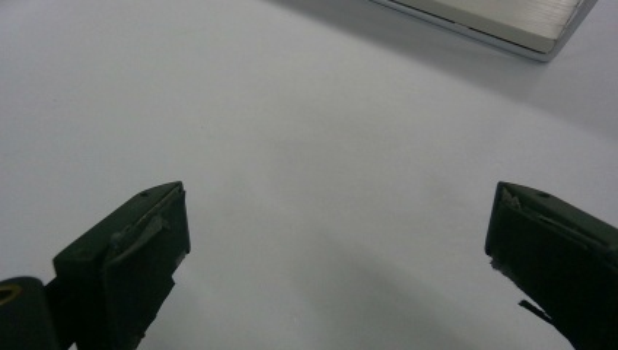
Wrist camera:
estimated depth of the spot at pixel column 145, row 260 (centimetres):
6.9
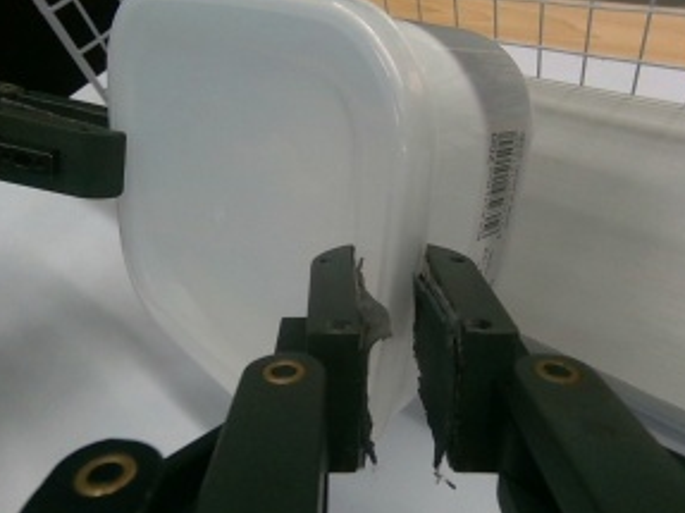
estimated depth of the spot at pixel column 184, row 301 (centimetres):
19.1
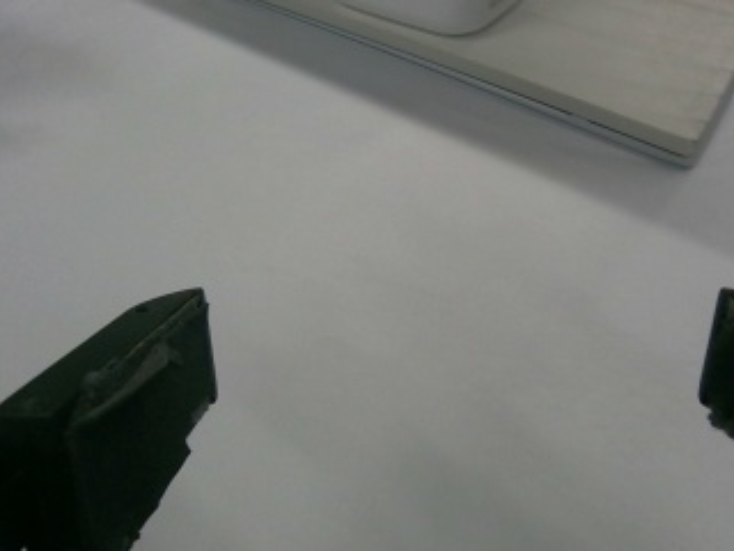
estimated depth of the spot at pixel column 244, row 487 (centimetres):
16.8
